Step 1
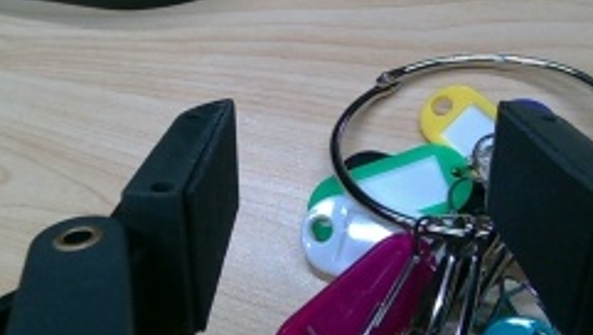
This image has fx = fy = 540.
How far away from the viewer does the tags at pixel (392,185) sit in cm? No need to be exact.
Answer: 15 cm
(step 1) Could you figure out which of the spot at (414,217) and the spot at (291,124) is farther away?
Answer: the spot at (291,124)
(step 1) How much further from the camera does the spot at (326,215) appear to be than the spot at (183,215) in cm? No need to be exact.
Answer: 8 cm
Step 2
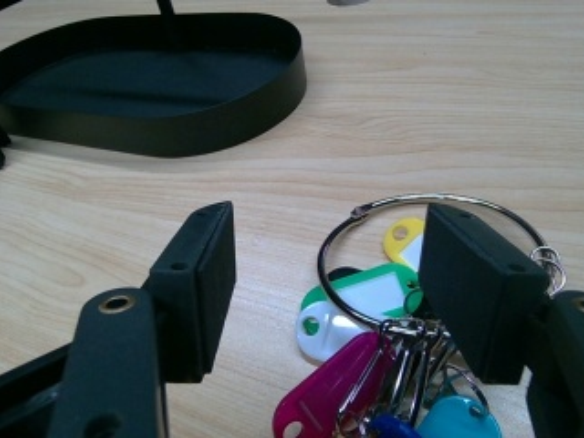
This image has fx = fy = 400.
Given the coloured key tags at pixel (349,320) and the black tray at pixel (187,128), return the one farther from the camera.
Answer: the black tray
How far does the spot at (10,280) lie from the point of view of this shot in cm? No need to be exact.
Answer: 20 cm
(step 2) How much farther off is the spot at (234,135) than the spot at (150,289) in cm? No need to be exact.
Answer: 17 cm
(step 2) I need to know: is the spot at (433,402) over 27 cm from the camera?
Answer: nope
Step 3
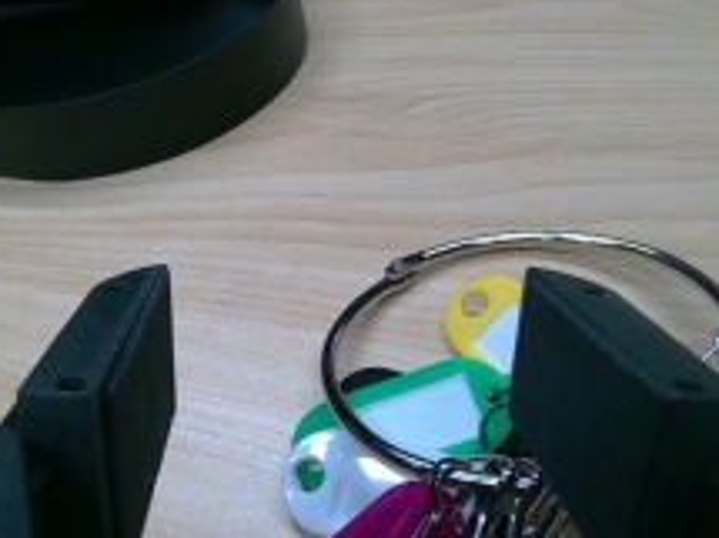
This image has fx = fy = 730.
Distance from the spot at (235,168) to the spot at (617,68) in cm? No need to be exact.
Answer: 13 cm
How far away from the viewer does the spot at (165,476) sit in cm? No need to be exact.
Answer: 16 cm
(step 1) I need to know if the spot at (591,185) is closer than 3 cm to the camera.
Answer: nope
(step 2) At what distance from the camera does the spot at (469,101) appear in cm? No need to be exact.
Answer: 25 cm
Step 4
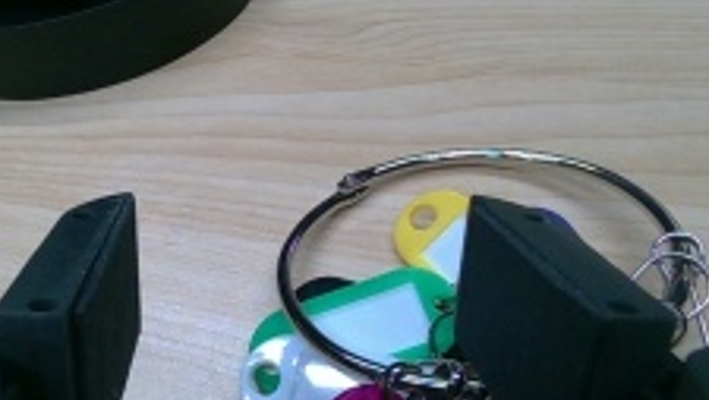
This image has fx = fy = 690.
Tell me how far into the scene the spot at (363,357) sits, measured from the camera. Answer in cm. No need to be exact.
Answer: 14 cm
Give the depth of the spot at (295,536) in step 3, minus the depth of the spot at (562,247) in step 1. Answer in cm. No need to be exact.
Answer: 7 cm
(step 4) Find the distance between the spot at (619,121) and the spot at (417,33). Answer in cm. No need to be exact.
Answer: 7 cm
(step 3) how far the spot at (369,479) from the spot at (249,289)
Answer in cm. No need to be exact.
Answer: 7 cm
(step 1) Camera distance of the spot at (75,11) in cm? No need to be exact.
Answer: 25 cm
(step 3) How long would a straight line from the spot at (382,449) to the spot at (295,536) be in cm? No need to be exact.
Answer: 3 cm
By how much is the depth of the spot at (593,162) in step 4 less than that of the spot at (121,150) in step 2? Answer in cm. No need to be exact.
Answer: 7 cm
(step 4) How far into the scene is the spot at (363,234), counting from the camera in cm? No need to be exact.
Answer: 18 cm
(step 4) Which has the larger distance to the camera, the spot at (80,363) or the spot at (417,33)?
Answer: the spot at (417,33)
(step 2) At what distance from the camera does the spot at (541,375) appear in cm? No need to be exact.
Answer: 7 cm
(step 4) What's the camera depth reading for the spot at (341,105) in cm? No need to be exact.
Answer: 22 cm
